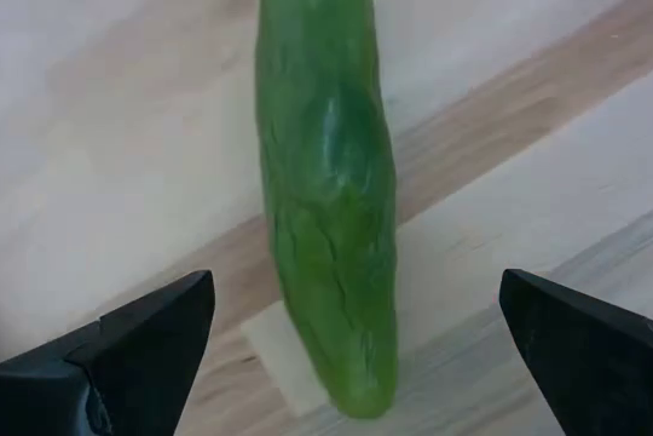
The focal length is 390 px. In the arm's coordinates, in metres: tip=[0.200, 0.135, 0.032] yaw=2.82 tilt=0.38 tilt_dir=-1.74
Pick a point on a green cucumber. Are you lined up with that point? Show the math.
Green cucumber: pixel (330, 218)
Going straight down, the gripper lands at: (357, 284)
Offset right in the image ≈ -0.008 m
Offset up in the image ≈ 0.021 m
Image right, in the arm's axes = (cos(yaw), sin(yaw)) = (cos(2.82), sin(2.82)) = (-0.949, 0.316)
Image up, in the arm's axes = (-sin(yaw), cos(yaw)) = (-0.316, -0.949)
Move = offset right * image right + offset up * image up = -0.008 * (-0.949, 0.316) + 0.021 * (-0.316, -0.949) = (0.001, -0.022) m
Goal = tip + move = (0.200, 0.135) + (0.001, -0.022) = (0.201, 0.113) m
Length of the move = sqrt(0.001^2 + (-0.022)^2) = 0.022 m
Lined up (within 0.02 m)? 0.022 >= 0.02, so no
